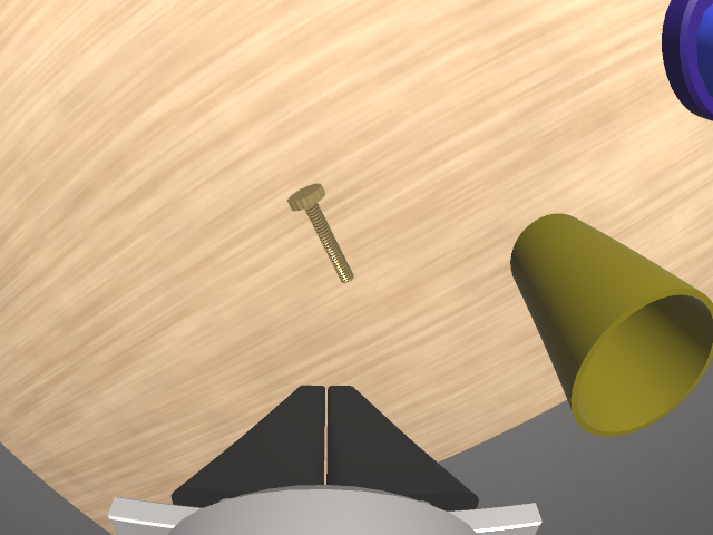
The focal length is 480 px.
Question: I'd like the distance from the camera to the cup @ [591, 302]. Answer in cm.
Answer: 18.0 cm

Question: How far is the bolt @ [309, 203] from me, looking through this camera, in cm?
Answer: 23.2 cm

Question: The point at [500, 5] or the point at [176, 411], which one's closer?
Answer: The point at [500, 5]

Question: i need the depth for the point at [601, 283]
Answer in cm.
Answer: 18.3 cm

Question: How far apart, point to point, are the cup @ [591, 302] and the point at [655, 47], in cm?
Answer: 16.5 cm

